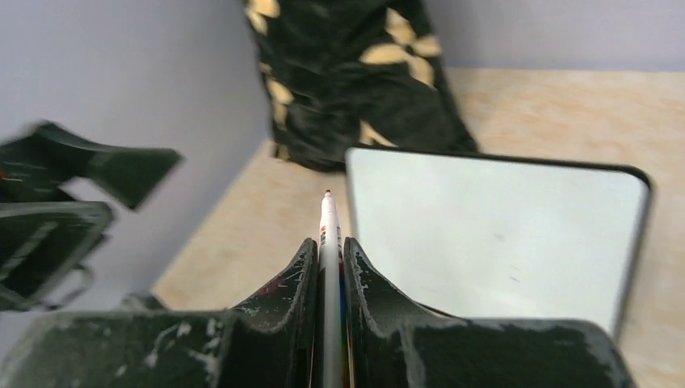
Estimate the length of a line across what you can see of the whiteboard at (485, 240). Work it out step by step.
True span ≈ 29.5 cm
Opposite edges: (353, 230), (636, 252)
Span in the image = √((636 - 353)² + (252 - 230)²) = 284 px
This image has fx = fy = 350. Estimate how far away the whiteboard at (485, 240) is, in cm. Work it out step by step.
Distance from the camera = focal length × true span / span in the image = 350 × 29.5 / 284 = 36.4 cm
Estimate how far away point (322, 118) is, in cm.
56.1
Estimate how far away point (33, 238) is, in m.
0.203
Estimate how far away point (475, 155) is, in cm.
33.5
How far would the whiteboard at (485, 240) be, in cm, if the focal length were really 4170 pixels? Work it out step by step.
Distance from the camera = focal length × true span / span in the image = 4170 × 29.5 / 284 = 433.2 cm
